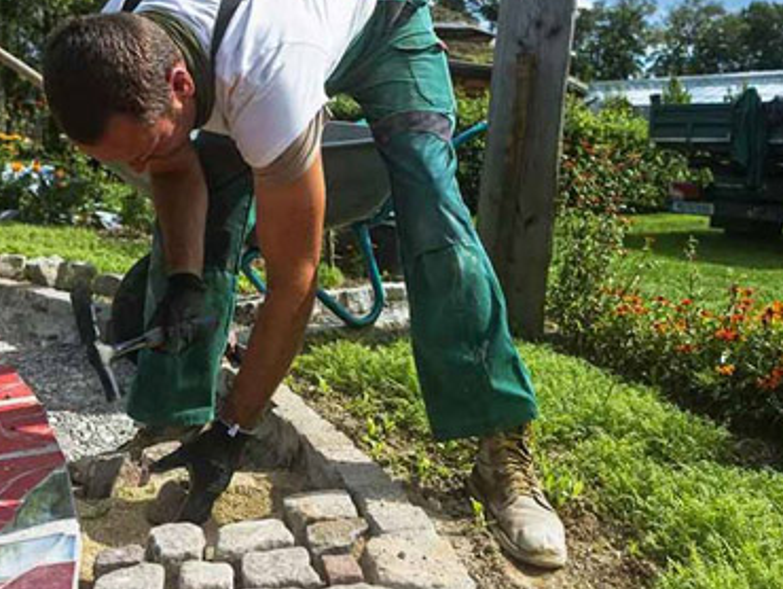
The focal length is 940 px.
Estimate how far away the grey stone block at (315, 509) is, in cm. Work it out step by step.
Opposite edges: (281, 518), (354, 502)
Actual size ≈ 15.6 cm
Apparent size = √((354 - 281)² + (518 - 502)²) = 75 px
Depth = focal length · actual size / apparent size = 940 · 15.6 / 75 = 195.5 cm
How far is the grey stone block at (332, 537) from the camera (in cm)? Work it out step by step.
Opposite edges: (304, 536), (368, 529)
Actual size ≈ 12.5 cm
Apparent size = √((368 - 304)² + (536 - 529)²) = 64 px
Depth = focal length · actual size / apparent size = 940 · 12.5 / 64 = 183.6 cm
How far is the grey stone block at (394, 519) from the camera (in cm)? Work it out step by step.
Opposite edges: (366, 516), (429, 517)
Actual size ≈ 13.0 cm
Apparent size = √((429 - 366)² + (517 - 516)²) = 63 px
Depth = focal length · actual size / apparent size = 940 · 13.0 / 63 = 194.0 cm
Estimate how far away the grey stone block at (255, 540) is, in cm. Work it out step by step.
Opposite edges: (214, 552), (292, 533)
Actual size ≈ 15.8 cm
Apparent size = √((292 - 214)² + (552 - 533)²) = 80 px
Depth = focal length · actual size / apparent size = 940 · 15.8 / 80 = 185.7 cm
